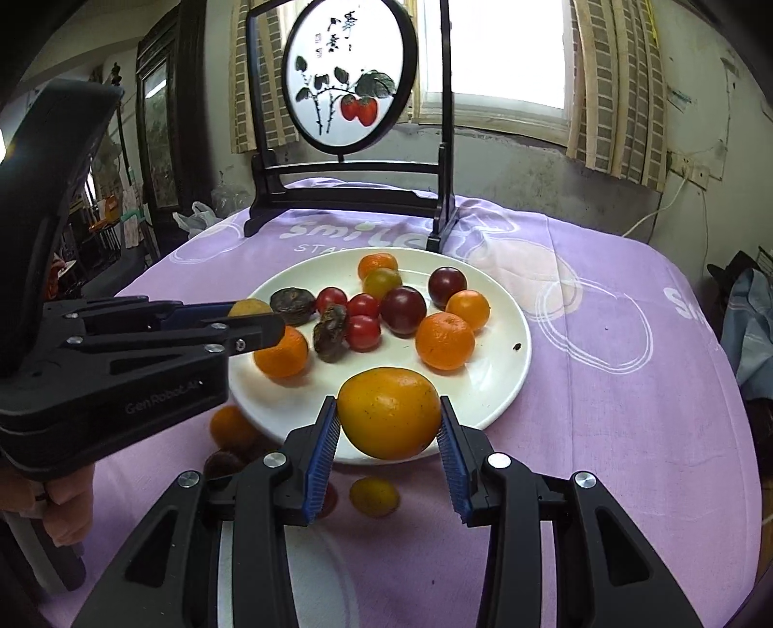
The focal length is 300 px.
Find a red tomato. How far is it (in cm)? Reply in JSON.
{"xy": [363, 330], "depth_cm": 23.7}
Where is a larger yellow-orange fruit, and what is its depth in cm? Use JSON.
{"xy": [387, 406], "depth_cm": 9.6}
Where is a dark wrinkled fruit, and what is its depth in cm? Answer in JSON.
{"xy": [296, 304], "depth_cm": 26.9}
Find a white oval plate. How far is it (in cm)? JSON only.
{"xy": [481, 389], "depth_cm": 21.1}
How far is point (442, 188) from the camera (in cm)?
37.5
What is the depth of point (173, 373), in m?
0.06
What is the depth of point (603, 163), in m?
0.53
